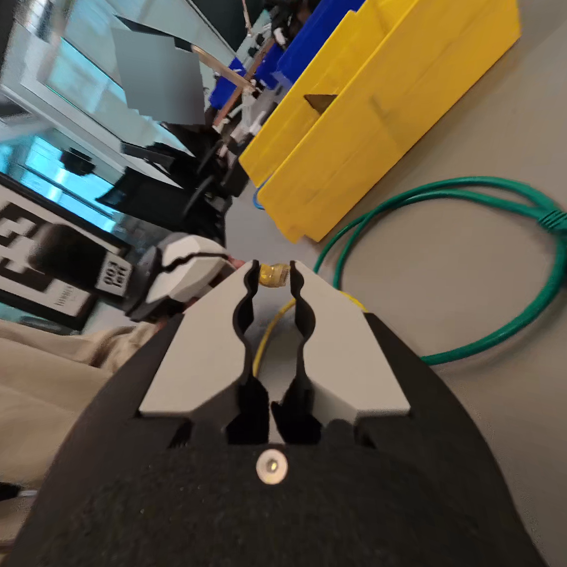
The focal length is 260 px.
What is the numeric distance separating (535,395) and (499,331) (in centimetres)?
3.3

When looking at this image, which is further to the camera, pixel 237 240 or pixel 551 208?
pixel 237 240

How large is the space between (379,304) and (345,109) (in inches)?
7.08

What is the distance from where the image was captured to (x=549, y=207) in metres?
0.161

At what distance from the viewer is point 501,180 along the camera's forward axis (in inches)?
7.48

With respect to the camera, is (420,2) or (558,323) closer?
(558,323)

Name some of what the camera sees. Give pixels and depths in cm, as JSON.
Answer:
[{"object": "yellow plug", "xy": [273, 274], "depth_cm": 14.1}]

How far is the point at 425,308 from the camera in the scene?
0.623ft

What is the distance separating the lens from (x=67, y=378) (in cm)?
30.2

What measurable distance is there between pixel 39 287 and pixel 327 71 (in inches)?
26.74

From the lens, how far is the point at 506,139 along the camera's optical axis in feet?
0.695

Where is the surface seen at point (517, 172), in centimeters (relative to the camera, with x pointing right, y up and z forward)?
(16.7, 7.9, 19.1)

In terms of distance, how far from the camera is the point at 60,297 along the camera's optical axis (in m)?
0.552

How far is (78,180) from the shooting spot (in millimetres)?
4293

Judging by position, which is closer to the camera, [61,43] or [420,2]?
[420,2]

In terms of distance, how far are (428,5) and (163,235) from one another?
457.0cm

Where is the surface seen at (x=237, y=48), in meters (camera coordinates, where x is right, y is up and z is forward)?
(-0.531, 2.674, 2.983)

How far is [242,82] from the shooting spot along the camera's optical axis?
3.026 ft
